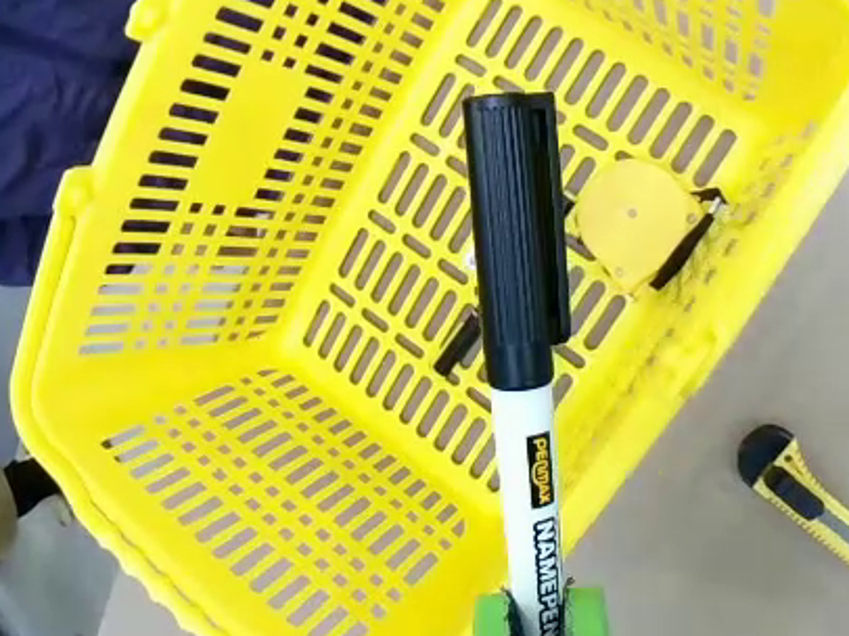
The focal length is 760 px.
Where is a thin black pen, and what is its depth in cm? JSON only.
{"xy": [454, 342], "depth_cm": 43.1}
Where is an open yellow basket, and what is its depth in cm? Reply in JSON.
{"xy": [243, 153], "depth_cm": 34.7}
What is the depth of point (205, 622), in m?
0.31
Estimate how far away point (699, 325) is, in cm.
21.4
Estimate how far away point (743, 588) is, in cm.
42.1
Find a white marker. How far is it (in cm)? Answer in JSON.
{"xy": [534, 532], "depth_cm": 13.0}
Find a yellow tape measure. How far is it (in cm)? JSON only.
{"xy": [632, 220], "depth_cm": 37.0}
